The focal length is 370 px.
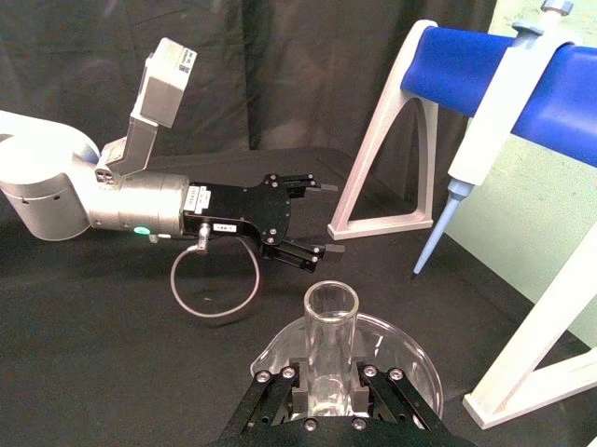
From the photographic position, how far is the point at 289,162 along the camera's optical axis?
74.2 cm

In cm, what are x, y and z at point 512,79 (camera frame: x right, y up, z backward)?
(15.7, 10.6, -26.6)

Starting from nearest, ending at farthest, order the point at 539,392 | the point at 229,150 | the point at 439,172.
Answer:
the point at 539,392
the point at 229,150
the point at 439,172

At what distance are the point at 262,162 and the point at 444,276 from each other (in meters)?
0.42

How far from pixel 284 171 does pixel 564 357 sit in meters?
0.50

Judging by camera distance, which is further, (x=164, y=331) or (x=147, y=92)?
(x=164, y=331)

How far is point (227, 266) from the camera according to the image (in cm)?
44.4

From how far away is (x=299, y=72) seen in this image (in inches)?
28.44

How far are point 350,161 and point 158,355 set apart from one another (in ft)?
1.81

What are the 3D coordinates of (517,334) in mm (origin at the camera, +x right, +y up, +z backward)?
(165, -83, -274)

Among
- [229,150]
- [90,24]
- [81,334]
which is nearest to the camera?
[81,334]

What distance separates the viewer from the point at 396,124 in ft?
2.72

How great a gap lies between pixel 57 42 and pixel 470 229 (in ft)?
3.00

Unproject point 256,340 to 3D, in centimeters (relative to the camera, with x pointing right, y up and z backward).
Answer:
(-3.9, -11.3, -35.5)

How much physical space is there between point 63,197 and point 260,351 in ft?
0.72

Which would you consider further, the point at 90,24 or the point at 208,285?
the point at 90,24

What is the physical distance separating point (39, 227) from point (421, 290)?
402 mm

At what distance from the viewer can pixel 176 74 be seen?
22.7cm

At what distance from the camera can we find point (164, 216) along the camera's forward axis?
1.053 ft

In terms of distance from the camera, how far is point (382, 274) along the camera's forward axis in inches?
18.19

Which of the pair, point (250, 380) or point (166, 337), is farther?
point (166, 337)

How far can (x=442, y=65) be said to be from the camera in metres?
0.37

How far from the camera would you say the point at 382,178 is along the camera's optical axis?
0.90 m
